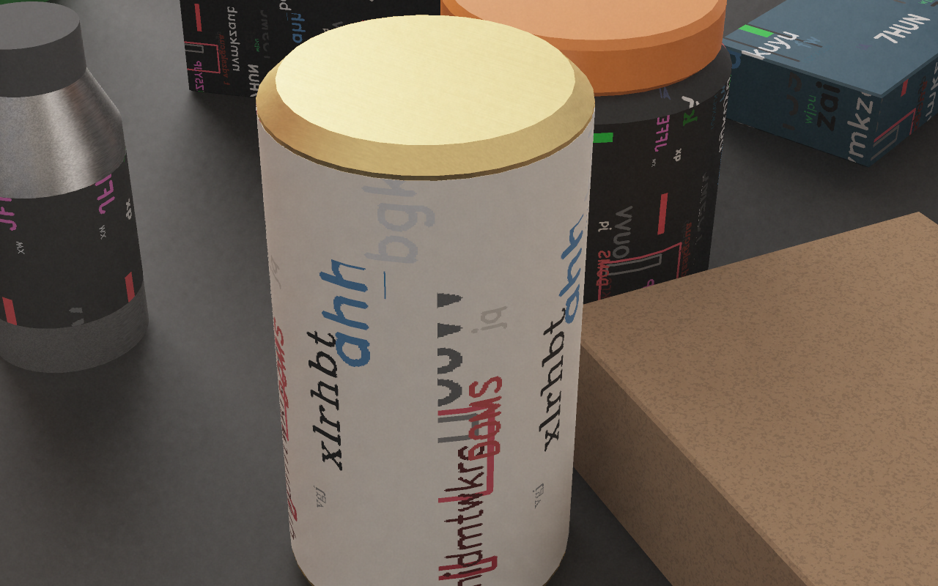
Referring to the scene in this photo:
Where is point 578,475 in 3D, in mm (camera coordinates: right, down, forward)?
(28, 46, 374)

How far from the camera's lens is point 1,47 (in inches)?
14.28

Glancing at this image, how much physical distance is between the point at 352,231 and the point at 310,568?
97mm

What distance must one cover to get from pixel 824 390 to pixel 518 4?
12.3 centimetres

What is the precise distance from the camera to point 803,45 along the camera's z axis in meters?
0.526

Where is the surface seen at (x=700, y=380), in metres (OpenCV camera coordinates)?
(0.054, 0.020, 0.341)

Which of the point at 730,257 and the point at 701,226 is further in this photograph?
the point at 730,257

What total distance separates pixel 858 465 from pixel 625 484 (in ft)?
0.190

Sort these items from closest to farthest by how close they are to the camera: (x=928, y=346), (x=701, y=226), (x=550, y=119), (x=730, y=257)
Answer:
(x=550, y=119), (x=928, y=346), (x=701, y=226), (x=730, y=257)

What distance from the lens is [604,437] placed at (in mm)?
355

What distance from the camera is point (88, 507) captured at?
36.2 centimetres

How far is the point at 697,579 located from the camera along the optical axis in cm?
32.9

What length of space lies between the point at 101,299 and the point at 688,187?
0.161 meters

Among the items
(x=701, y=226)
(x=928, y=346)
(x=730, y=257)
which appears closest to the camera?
(x=928, y=346)

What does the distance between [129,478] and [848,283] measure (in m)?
0.189

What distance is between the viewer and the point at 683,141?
0.374 m

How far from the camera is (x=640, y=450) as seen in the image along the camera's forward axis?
0.339 metres

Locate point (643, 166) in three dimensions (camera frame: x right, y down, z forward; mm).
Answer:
(44, -32, 371)

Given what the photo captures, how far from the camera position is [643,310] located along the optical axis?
365mm

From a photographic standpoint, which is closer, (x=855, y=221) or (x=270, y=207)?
(x=270, y=207)

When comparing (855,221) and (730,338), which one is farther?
(855,221)

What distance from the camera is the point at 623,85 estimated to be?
36.0 cm
